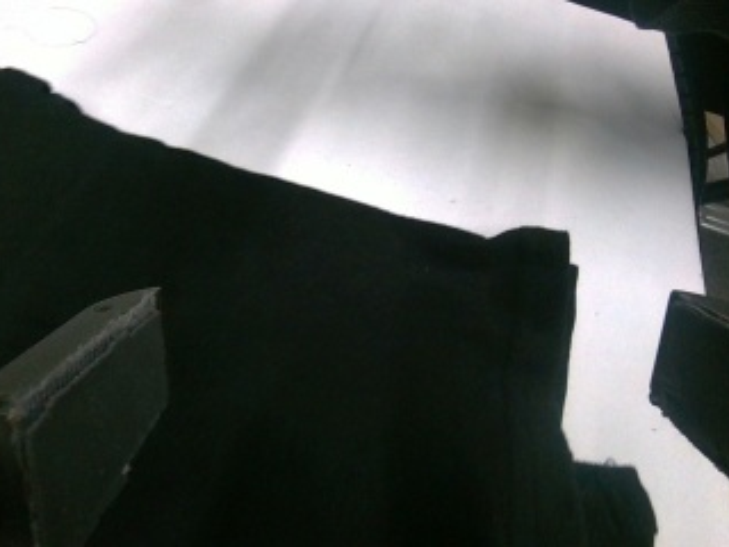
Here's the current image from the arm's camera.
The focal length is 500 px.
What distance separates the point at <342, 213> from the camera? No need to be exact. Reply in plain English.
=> Measured from the camera, the point at <342, 213> is 204 millimeters away.
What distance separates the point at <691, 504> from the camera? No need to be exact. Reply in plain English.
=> Measured from the camera, the point at <691, 504> is 167 millimeters away.
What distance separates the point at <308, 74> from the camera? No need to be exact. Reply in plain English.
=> Measured from the camera, the point at <308, 74> is 254 millimeters away.
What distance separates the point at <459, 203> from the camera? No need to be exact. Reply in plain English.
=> Measured from the camera, the point at <459, 203> is 225 millimeters away.
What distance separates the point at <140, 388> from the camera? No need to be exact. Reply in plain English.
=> Measured from the camera, the point at <140, 388> is 77 millimeters away.
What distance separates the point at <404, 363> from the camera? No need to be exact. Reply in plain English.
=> Measured from the camera, the point at <404, 363> is 173 millimeters away.
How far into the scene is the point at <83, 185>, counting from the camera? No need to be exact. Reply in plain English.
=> From the lens, the point at <83, 185> is about 192 millimeters away.
